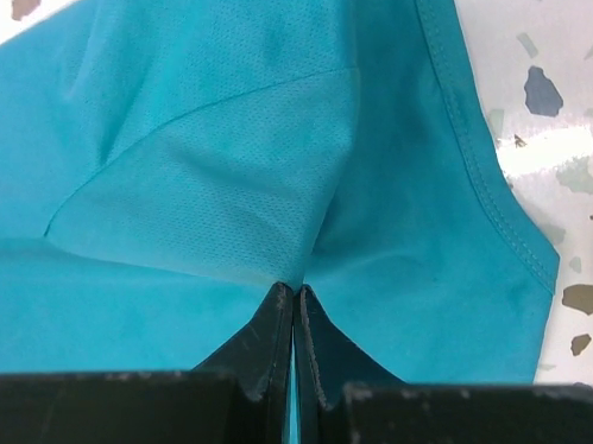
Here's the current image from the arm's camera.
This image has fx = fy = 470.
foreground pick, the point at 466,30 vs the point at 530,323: The point at 466,30
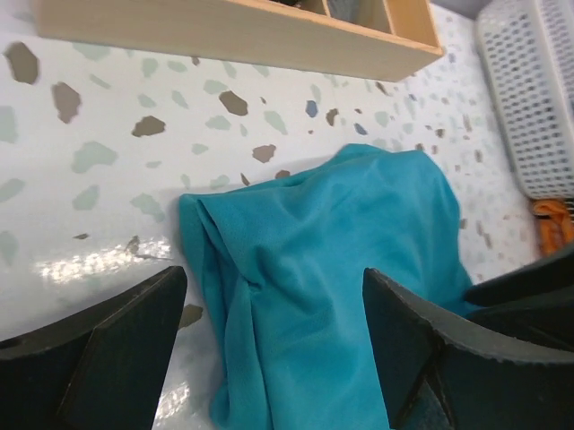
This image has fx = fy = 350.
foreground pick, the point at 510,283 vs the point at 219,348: The point at 219,348
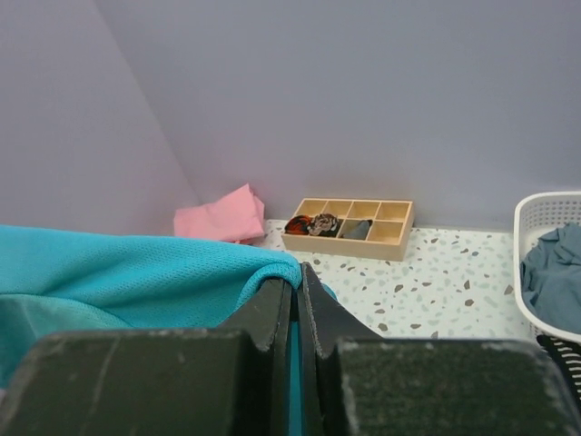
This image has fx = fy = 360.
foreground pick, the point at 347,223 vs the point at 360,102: The point at 360,102
